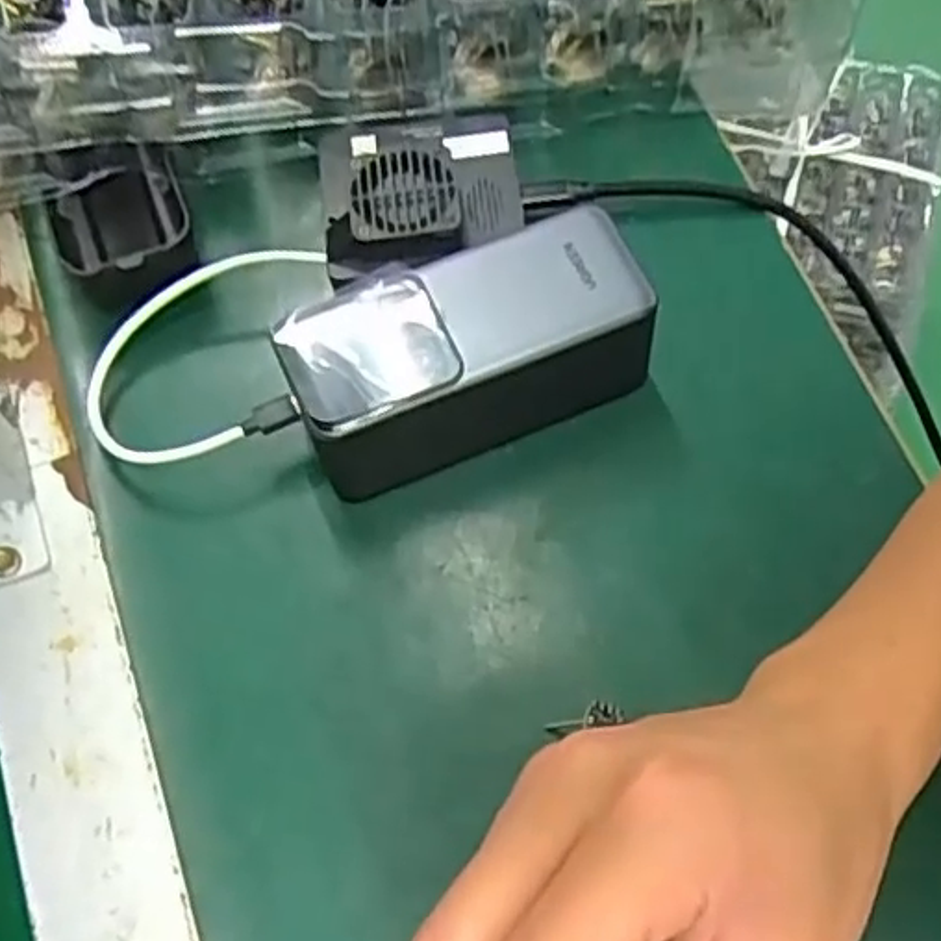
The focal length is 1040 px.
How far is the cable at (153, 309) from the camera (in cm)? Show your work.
Edge pixels: (103, 450), (326, 256)
True size: about 11.3 cm
Apparent size = sqrt((326 - 103)^2 + (450 - 256)^2) = 296 px
Depth = focal length * true size / apparent size = 1040 * 11.3 / 296 = 39.7 cm
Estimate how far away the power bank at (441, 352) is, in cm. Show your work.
Edge pixels: (300, 422), (649, 282)
True size: about 13.8 cm
Apparent size = sqrt((649 - 300)^2 + (422 - 282)^2) = 376 px
Depth = focal length * true size / apparent size = 1040 * 13.8 / 376 = 38.2 cm
